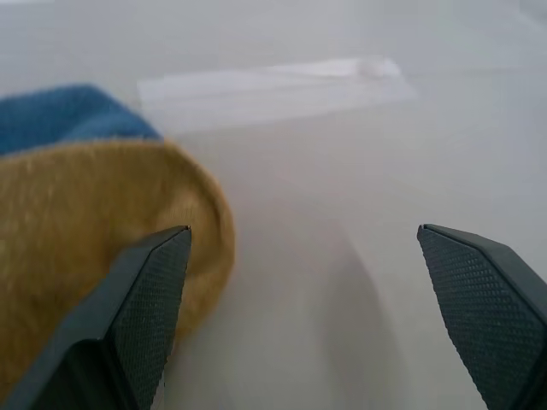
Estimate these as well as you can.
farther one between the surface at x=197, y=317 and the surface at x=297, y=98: the surface at x=297, y=98
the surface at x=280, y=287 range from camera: 11.9 centimetres
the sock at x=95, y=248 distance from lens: 9.1 centimetres
